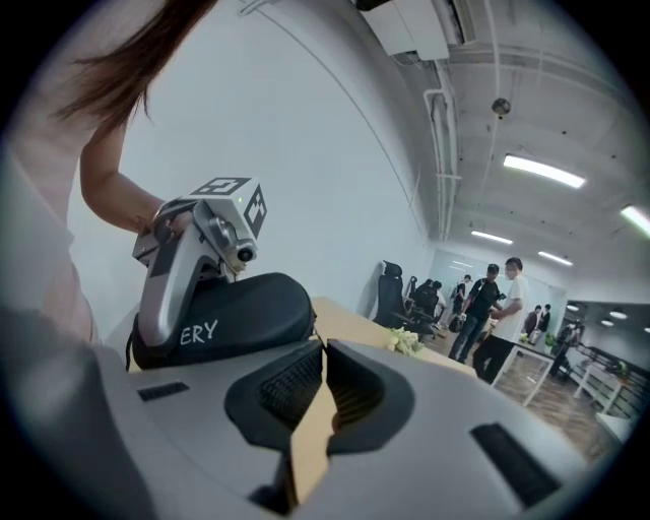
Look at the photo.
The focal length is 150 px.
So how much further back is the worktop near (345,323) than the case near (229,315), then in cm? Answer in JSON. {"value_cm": 65.2}
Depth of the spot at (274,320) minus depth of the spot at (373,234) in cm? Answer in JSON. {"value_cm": -133.4}
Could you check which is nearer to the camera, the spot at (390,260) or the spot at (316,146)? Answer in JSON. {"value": "spot at (316,146)"}
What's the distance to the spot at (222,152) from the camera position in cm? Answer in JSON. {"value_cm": 43.5}
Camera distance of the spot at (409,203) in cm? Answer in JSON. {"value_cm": 202.4}
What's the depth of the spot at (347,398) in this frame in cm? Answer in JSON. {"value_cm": 7.5}
